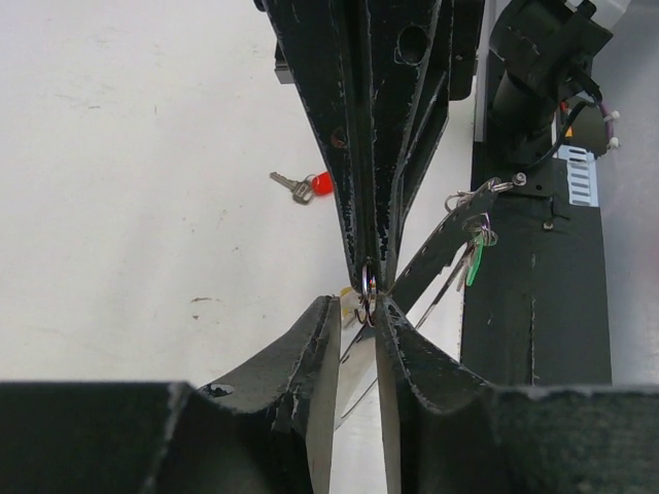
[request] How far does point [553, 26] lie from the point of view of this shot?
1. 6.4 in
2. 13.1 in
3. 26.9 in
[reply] 2
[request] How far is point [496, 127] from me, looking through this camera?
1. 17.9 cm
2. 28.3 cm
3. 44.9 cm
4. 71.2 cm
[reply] 3
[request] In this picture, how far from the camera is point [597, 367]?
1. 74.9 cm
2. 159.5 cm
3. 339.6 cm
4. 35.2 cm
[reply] 4
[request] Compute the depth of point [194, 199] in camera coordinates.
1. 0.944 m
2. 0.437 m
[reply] 2
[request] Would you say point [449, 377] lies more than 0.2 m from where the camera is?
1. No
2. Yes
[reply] 1
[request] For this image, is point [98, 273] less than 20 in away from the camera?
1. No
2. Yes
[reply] 2
